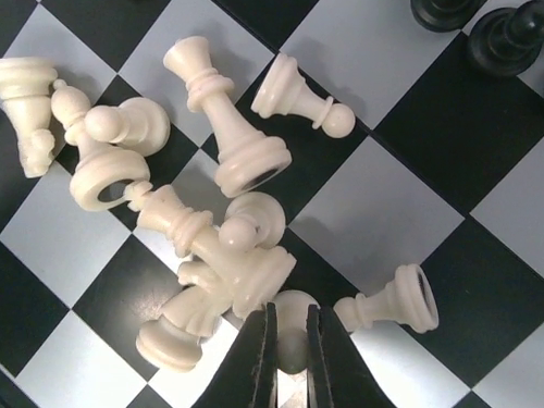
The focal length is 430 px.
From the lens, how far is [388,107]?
4.10 inches

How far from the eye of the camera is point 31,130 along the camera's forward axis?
0.367 feet

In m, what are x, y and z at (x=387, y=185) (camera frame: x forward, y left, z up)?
(0.107, -0.029, 0.005)

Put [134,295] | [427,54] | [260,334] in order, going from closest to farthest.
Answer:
[260,334]
[427,54]
[134,295]

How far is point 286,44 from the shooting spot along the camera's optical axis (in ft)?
0.349

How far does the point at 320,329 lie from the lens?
8.0cm

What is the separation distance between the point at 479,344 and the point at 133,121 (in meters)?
0.103

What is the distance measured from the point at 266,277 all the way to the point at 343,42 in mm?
60

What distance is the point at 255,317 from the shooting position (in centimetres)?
8.5

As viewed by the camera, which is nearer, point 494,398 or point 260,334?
point 260,334

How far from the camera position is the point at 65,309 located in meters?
0.128

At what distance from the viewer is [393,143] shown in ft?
0.344

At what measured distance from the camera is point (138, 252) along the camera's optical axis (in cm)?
12.1

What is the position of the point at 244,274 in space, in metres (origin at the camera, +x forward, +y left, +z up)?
(0.097, 0.006, -0.016)

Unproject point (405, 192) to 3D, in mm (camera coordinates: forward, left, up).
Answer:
(106, -33, 3)

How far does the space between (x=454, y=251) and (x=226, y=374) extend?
68 mm

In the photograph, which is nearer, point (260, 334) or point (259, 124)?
point (260, 334)

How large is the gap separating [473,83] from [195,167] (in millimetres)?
73

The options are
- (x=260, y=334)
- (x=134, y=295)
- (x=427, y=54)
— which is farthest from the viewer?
(x=134, y=295)

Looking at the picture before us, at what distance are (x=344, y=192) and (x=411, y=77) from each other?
0.033 m

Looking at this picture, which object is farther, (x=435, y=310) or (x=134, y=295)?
(x=134, y=295)

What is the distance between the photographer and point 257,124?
0.362 feet

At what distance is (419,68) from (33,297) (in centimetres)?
12.7
